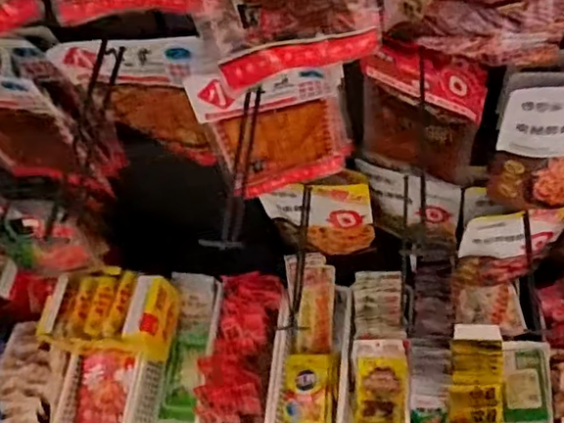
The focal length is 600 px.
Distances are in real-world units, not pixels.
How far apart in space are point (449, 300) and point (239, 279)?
1.289 ft

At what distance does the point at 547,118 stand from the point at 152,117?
1.654ft

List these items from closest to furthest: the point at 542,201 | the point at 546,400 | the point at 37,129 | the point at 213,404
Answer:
1. the point at 542,201
2. the point at 37,129
3. the point at 546,400
4. the point at 213,404

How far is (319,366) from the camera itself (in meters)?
1.129

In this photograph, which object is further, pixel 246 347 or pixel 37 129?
pixel 246 347

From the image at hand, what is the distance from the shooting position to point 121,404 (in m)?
1.201

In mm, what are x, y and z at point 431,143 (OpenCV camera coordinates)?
(196, -88, 763)

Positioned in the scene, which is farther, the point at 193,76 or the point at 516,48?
the point at 193,76

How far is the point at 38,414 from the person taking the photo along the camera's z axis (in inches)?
45.13

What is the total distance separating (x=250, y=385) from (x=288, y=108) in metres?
0.558

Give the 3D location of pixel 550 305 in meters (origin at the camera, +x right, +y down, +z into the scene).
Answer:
(0.492, 0.173, 1.021)

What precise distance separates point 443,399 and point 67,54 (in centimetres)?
75.4

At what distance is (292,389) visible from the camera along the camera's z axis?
1.128 m

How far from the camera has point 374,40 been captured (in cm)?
53.9

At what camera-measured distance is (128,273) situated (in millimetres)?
1124

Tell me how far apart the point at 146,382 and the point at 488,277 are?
669mm

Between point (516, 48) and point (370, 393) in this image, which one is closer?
point (516, 48)

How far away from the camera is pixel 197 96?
71.0 centimetres

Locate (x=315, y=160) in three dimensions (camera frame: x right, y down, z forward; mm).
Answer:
(52, -70, 843)

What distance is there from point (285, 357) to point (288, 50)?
73.7 cm

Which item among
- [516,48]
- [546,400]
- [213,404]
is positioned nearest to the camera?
[516,48]

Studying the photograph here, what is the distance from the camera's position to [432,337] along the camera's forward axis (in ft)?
3.346

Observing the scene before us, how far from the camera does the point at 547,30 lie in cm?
51.4
